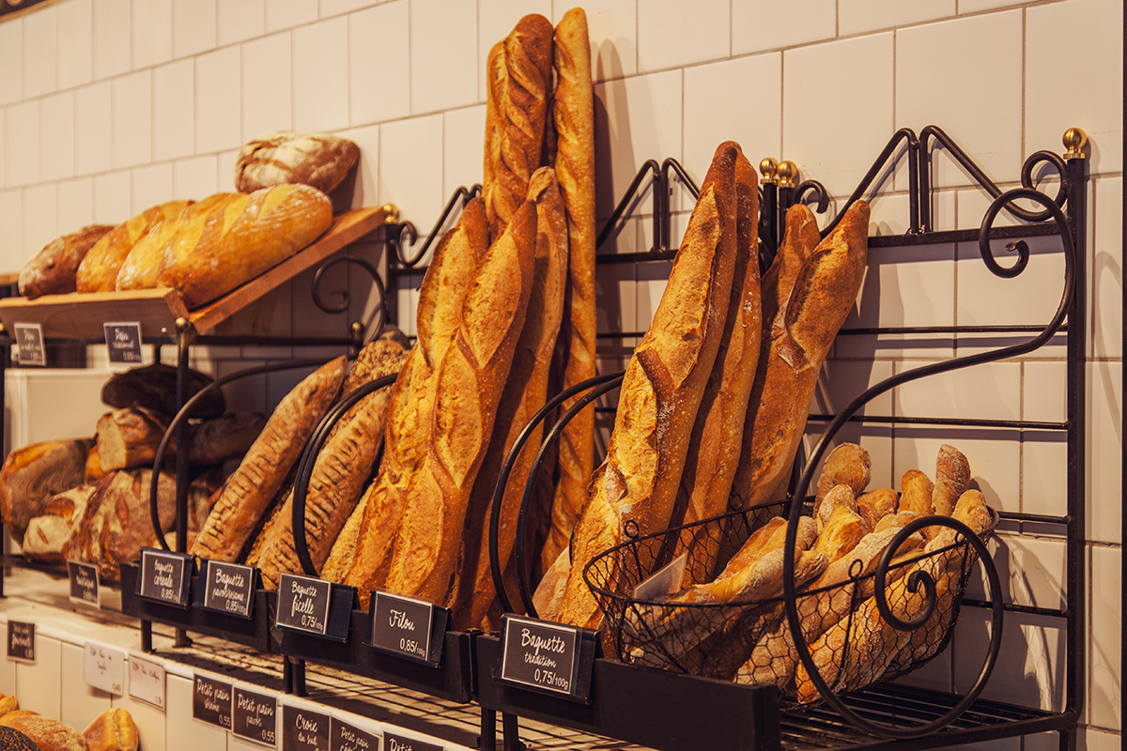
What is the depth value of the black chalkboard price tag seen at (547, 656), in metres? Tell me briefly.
Estimated at 1.43 m.
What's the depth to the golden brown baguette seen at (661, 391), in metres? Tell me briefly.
The depth is 1.54 m.
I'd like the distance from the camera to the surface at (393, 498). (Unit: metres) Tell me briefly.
1.70 m, roughly.
